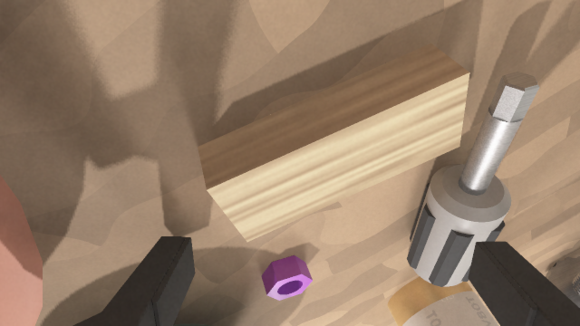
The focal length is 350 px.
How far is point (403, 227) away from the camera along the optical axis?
14.9 cm

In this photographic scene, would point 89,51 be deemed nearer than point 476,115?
Yes

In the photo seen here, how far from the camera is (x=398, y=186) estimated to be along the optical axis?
126 mm

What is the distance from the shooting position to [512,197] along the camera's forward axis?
0.16 m

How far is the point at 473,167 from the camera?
4.14 inches

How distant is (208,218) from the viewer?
10.5 cm

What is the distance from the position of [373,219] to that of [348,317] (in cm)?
9.6

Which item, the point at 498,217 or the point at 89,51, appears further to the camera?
the point at 498,217

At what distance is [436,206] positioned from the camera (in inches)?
4.55

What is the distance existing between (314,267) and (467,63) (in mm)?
96

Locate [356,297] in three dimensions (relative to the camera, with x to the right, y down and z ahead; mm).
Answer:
(35, 71, 187)

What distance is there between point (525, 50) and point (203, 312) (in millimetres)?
145

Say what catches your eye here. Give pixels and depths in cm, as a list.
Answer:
- block (337, 141): 7.8 cm
- nut (284, 274): 13.0 cm
- screwdriver (469, 194): 11.2 cm

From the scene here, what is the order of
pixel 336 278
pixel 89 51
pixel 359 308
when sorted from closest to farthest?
pixel 89 51, pixel 336 278, pixel 359 308

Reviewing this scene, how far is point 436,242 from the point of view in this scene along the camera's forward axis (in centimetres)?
12.4

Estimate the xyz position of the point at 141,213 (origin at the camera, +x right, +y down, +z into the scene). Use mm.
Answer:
(-40, 14, 95)

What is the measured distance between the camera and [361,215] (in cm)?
13.1
